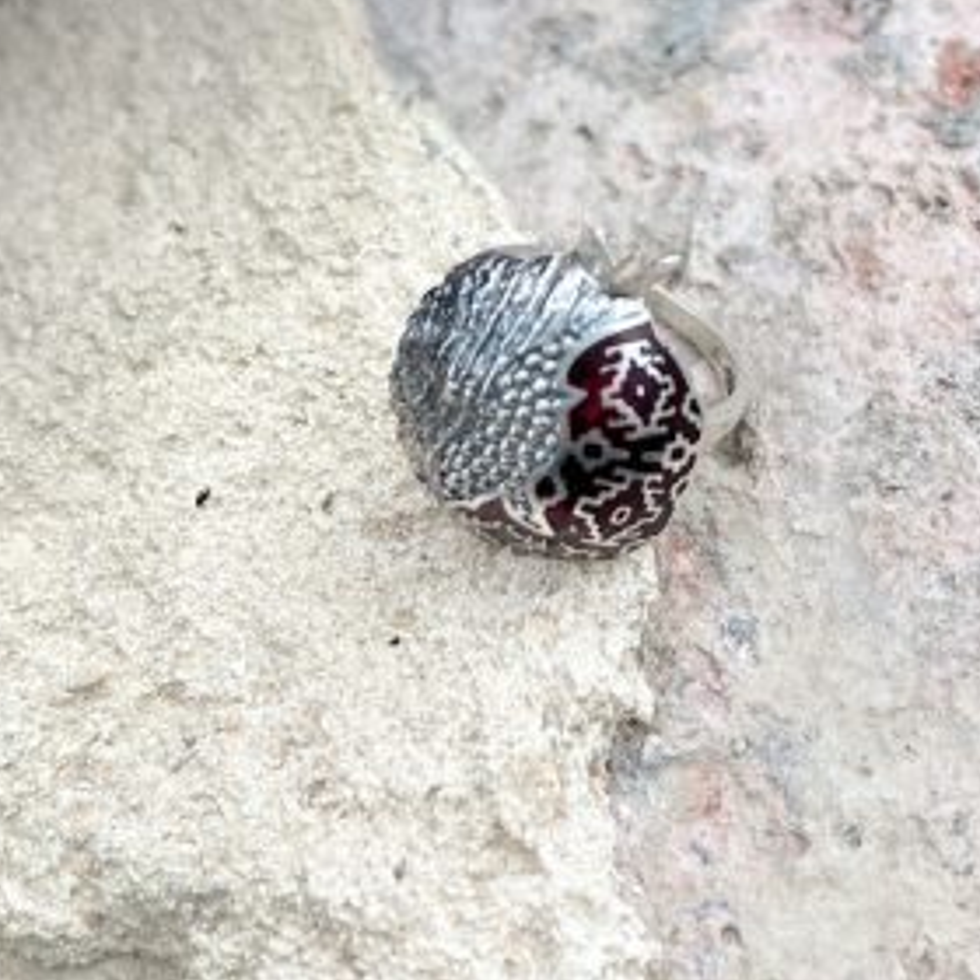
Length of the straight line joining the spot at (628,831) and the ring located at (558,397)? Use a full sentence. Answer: Going straight from the spot at (628,831) to the ring located at (558,397) covers 1.2 in.
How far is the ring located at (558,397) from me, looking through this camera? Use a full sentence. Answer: The z-distance from the camera to the ring located at (558,397) is 11.8 in.
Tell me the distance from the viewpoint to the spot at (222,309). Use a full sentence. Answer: From the viewpoint of this photo, the spot at (222,309) is 12.6 in away.
